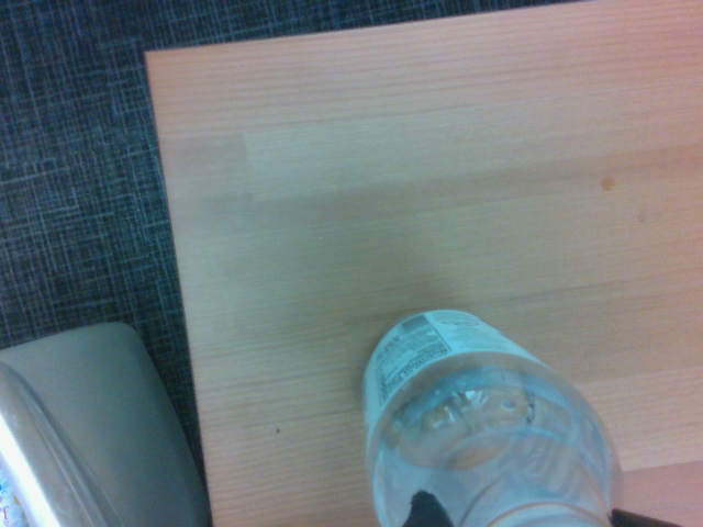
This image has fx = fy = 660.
Is the spot at x=215, y=216 less than 20 cm away from where the picture was taken? no
Report the depth value at the spot at x=414, y=289. Use a full sentence. The spot at x=414, y=289 lies at roughly 30.5 cm from the camera.
How far apart are the spot at x=520, y=126 and the spot at x=414, y=289 in real space, point to point? Use a full sentence. A string stretched from the spot at x=520, y=126 to the spot at x=414, y=289 would measure 8.8 cm.
Looking at this photo, what's the depth of the spot at x=252, y=249? Use a full sentence. The estimated depth of the spot at x=252, y=249 from the camera is 30.1 cm.
